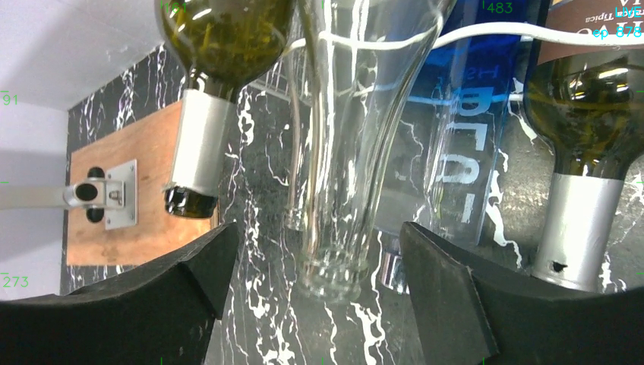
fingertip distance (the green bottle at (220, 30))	112 mm.
